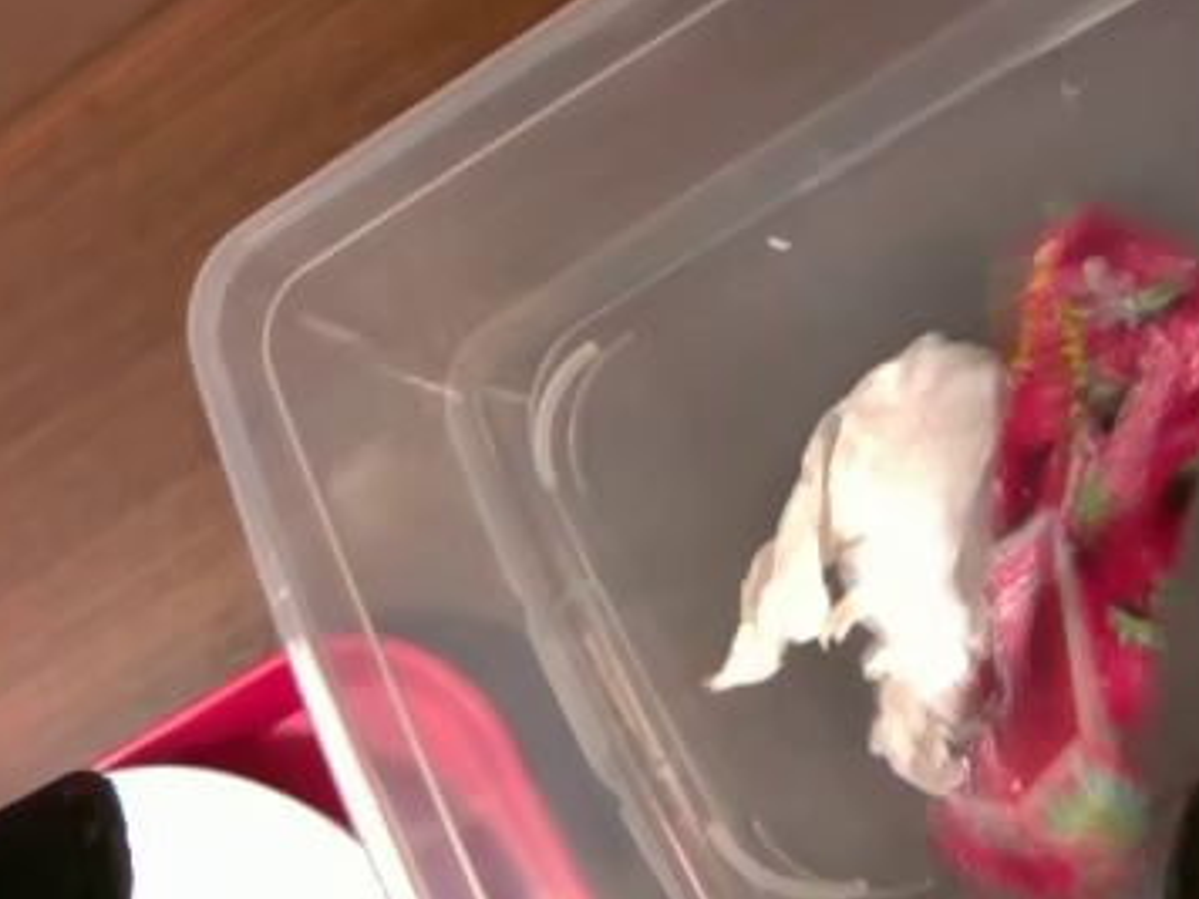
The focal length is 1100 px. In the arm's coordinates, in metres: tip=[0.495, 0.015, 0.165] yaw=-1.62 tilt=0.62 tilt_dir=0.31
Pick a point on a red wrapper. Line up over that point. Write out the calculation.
Red wrapper: pixel (1133, 311)
Going straight down, the gripper lands at: (823, 682)
Gap right in the picture ≈ 0.068 m
Gap up in the picture ≈ 0.079 m
Picture right, in the arm's axes = (cos(yaw), sin(yaw)) = (cos(-1.62), sin(-1.62)) = (-0.049, -0.999)
Picture up, in the arm's axes = (-sin(yaw), cos(yaw)) = (0.999, -0.049)
Move = gap right * picture right + gap up * picture up = 0.068 * (-0.049, -0.999) + 0.079 * (0.999, -0.049) = (0.076, -0.072) m
Target = tip + move = (0.495, 0.015) + (0.076, -0.072) = (0.571, -0.057) m
Length of the move = sqrt(0.076^2 + (-0.072)^2) = 0.105 m
Lined up before moving (within 0.02 m)? 0.105 >= 0.02, so no
